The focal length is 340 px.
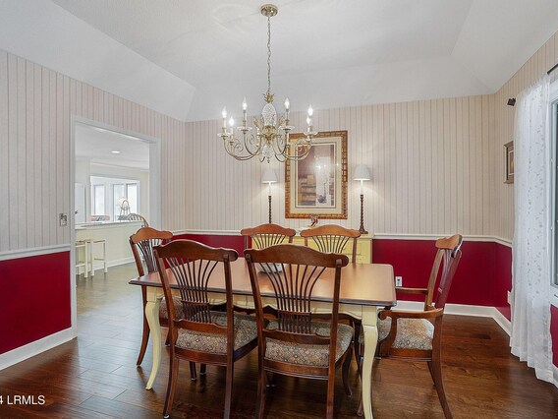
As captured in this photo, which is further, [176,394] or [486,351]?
[486,351]

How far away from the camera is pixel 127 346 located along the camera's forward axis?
2.99 meters

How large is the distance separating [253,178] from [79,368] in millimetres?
2799

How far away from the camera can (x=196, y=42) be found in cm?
327

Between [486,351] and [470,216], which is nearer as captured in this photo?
[486,351]

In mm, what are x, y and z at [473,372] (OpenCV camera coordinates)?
(1426, 1195, 2495)

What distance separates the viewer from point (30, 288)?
2.86 metres

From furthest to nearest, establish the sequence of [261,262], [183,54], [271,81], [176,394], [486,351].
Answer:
[271,81], [183,54], [486,351], [176,394], [261,262]

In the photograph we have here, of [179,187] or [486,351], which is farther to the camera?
[179,187]

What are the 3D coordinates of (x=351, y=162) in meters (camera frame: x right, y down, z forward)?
(0.88, -0.57, 4.14)

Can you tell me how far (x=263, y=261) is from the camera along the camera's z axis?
171 centimetres

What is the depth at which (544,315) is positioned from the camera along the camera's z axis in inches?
94.0

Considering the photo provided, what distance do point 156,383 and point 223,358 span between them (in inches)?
30.8

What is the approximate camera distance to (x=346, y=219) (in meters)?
4.16

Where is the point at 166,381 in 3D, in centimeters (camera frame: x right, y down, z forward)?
(-79, 120, 239)

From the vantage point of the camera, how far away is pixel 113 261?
6764 millimetres

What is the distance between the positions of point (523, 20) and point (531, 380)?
261 cm

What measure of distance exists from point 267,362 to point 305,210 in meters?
2.61

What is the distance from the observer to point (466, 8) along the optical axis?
8.84 ft

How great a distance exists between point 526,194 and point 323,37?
2.17 metres

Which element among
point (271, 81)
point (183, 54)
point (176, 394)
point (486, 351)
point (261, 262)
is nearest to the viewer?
point (261, 262)

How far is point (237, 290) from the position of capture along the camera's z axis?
196 cm

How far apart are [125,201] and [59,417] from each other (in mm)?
8320
